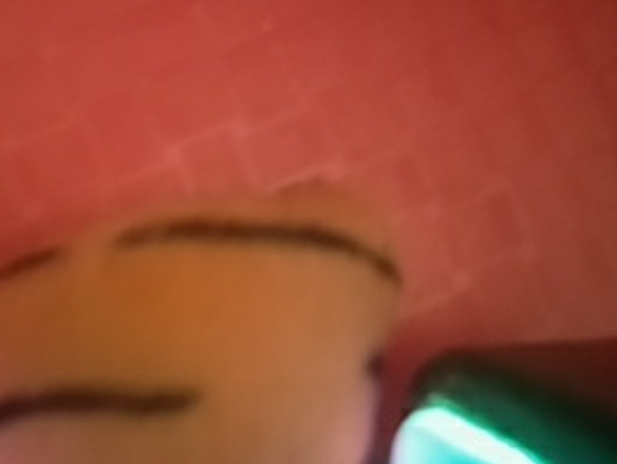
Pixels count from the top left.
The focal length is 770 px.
What's the depth to the tiger seen at (136, 416)?
Roughly 4.9 centimetres

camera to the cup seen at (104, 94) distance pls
I can't find the cup in this picture.

